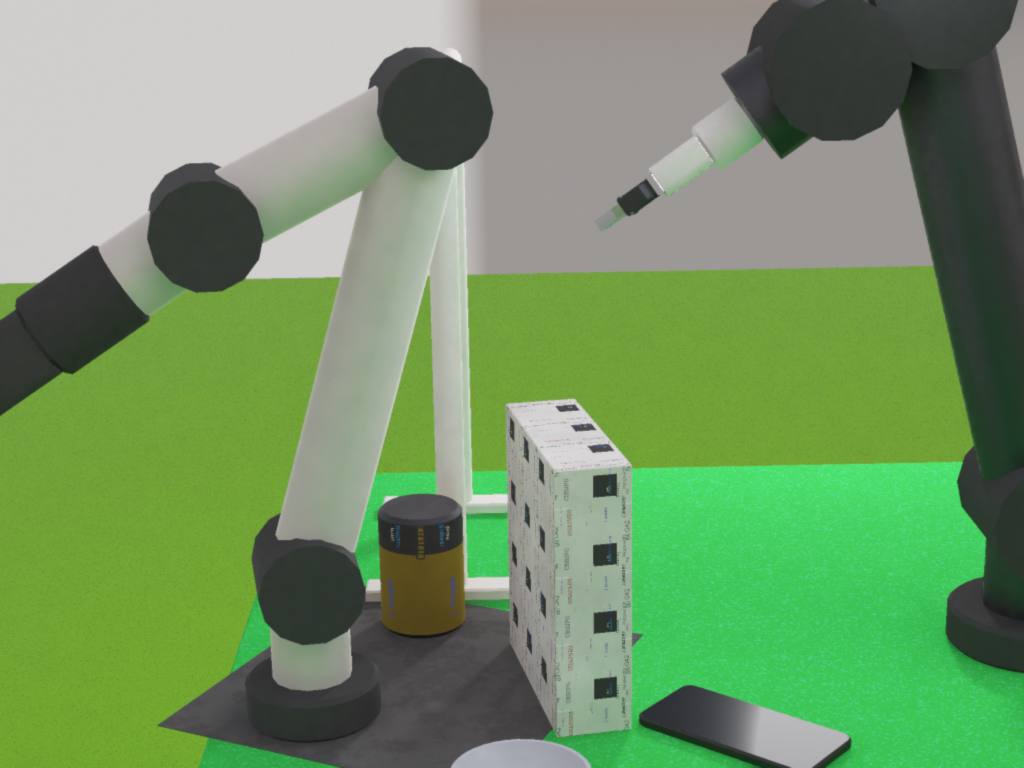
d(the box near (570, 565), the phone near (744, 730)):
0.19 m.
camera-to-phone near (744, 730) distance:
1.34 m.
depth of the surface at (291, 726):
1.34 m.
